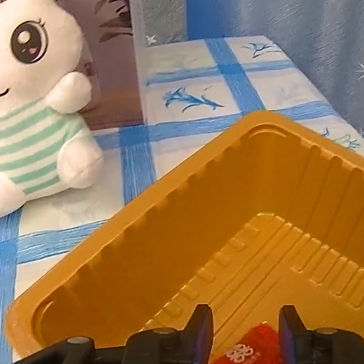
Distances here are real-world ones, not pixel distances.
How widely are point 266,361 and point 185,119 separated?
25.6 cm

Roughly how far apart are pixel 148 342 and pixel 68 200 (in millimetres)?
236

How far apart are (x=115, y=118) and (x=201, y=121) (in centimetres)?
8.4

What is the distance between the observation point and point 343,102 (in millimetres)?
595

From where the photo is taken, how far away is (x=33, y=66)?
250mm

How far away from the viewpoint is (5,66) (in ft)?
0.801

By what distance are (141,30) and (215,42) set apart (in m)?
0.185

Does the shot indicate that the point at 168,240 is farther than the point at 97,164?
No

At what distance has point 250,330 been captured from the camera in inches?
8.46

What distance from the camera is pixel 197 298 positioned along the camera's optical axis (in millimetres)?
238

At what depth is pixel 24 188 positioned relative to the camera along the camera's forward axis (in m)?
0.290

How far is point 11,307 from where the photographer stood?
17.0cm

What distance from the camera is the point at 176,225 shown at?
228 millimetres

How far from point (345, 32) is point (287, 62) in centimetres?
12.2

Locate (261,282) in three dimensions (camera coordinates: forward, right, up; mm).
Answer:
(244, 51, -64)

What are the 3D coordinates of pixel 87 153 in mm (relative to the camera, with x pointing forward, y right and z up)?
(269, -67, 21)

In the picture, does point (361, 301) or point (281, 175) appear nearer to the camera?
point (361, 301)

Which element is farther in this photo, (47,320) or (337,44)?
(337,44)

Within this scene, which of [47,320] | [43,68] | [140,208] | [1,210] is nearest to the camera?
[47,320]

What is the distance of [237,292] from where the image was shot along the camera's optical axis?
24.0cm

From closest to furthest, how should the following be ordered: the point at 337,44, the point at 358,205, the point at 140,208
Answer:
the point at 140,208 < the point at 358,205 < the point at 337,44

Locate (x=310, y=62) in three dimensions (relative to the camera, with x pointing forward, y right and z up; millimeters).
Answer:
(545, 186, 183)

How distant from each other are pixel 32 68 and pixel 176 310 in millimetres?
187
